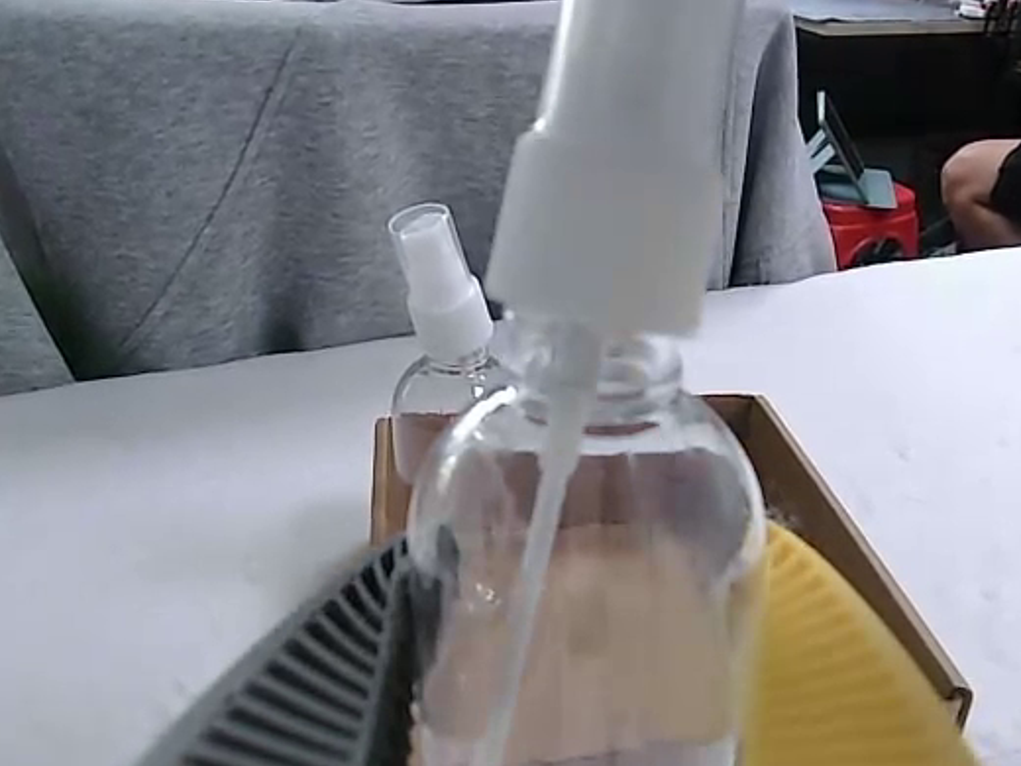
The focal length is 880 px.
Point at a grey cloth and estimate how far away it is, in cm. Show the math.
Position in the image: (163, 179)
Edge pixels: (239, 2), (239, 358)
Span in the image = 358 - 2 = 356 px
Actual span ~ 17.6 cm
Distance = focal length * actual span / span in the image = 880 * 17.6 / 356 = 43.5 cm
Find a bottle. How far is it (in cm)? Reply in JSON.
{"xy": [456, 372], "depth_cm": 26.7}
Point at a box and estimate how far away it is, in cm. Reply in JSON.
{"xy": [800, 499], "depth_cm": 31.5}
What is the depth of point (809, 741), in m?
0.087
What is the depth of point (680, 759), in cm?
10.3
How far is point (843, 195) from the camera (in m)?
1.624
